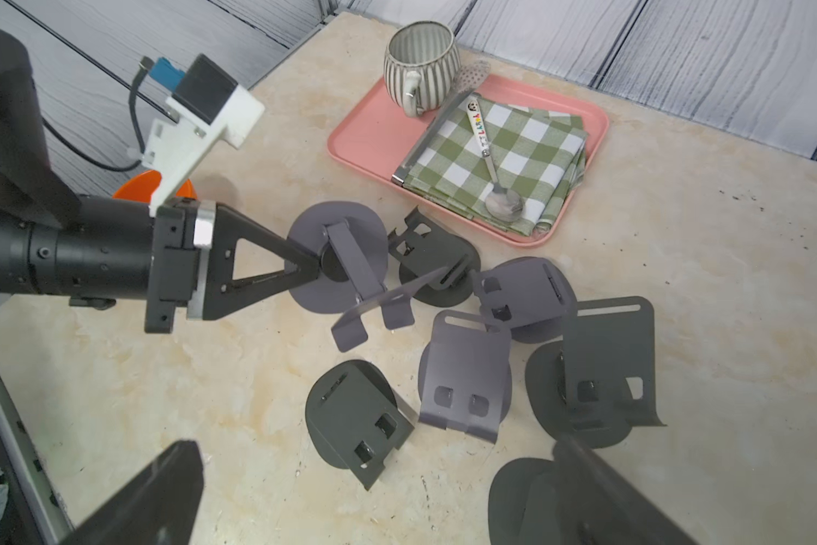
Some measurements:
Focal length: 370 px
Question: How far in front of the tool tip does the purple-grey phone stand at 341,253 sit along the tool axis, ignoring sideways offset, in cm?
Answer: 15.7

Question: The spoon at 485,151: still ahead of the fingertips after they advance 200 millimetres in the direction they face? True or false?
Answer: True

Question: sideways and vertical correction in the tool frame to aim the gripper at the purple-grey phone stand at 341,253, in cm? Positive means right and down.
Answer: -2.7, 3.3

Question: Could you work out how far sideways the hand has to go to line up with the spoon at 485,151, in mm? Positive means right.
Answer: 122

